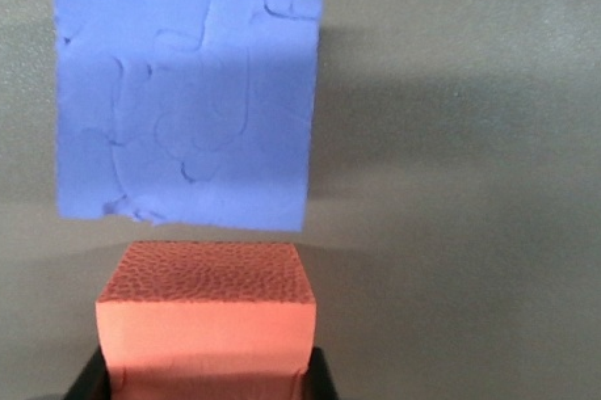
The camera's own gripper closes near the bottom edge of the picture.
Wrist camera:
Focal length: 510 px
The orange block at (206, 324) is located 4.4 centimeters from the end effector's fingertips.
